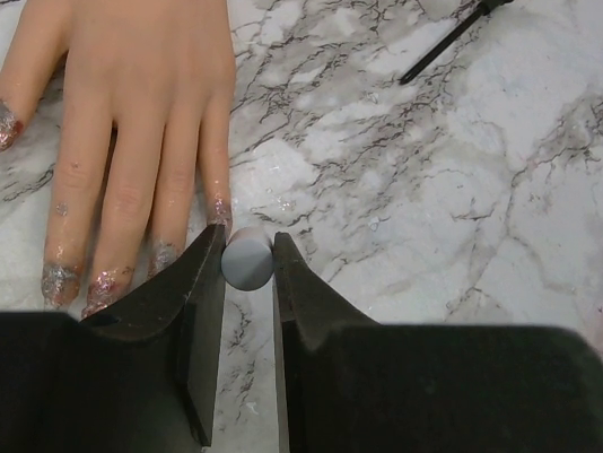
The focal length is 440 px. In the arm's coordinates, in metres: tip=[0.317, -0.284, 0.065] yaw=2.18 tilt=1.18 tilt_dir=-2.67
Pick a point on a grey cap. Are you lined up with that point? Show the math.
Grey cap: at (247, 264)
Going straight down, the gripper lands at: (246, 244)
Gap right in the picture ≈ -0.004 m
Gap up in the picture ≈ -0.009 m
Picture right, in the arm's axes = (cos(yaw), sin(yaw)) = (cos(2.18), sin(2.18)) = (-0.572, 0.820)
Picture up, in the arm's axes = (-sin(yaw), cos(yaw)) = (-0.820, -0.572)
Move = gap right × picture right + gap up × picture up = -0.004 × (-0.572, 0.820) + (-0.009) × (-0.820, -0.572) = (0.010, 0.002) m
Goal = tip + move = (0.317, -0.284) + (0.010, 0.002) = (0.327, -0.282) m
Distance to move = √(0.010² + 0.002²) = 0.010 m
Lined up (within 0.02 m)? 0.010 < 0.02, so yes
